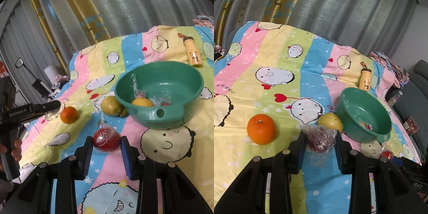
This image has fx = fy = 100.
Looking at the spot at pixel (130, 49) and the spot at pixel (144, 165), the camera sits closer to the spot at pixel (144, 165).
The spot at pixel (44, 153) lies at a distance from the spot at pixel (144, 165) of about 30.4 cm.
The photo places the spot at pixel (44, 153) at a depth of 24.8 cm.
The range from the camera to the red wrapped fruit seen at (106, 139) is 10.9 cm.
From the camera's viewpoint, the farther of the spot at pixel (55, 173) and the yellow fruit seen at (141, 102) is the yellow fruit seen at (141, 102).
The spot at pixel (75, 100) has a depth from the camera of 47.1 cm.
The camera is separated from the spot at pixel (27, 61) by 125.4 cm.
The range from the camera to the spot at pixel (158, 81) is 27.8 cm.
